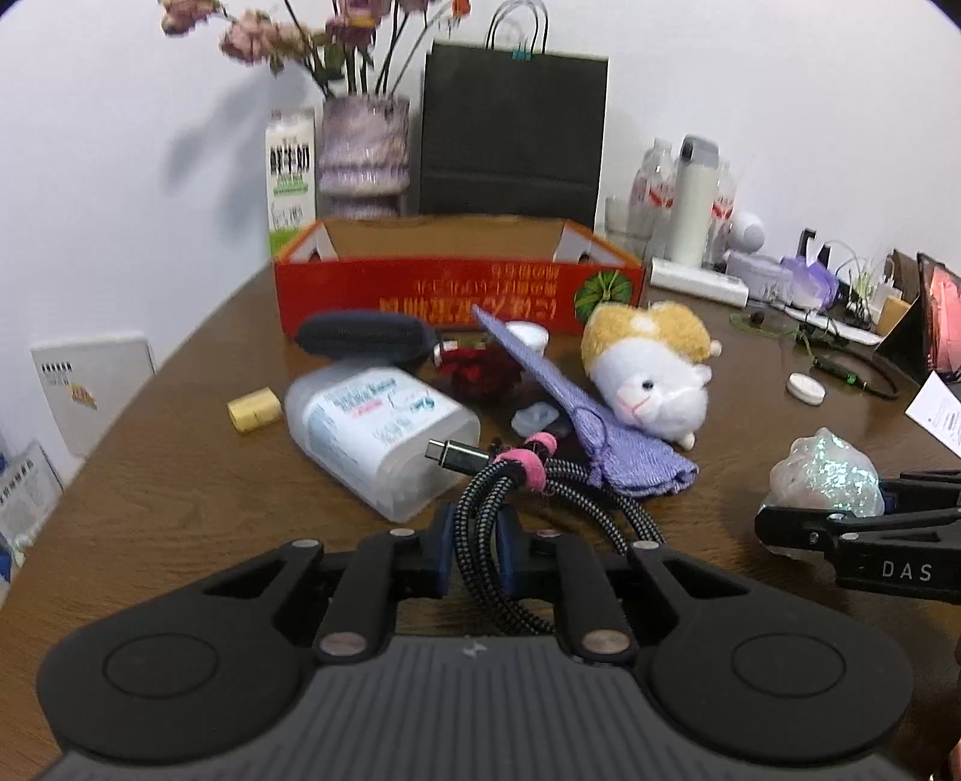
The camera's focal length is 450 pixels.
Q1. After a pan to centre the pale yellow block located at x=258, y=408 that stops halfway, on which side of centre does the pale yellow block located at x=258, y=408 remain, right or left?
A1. left

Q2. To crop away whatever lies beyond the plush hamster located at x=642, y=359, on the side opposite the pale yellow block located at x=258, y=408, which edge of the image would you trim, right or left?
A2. right

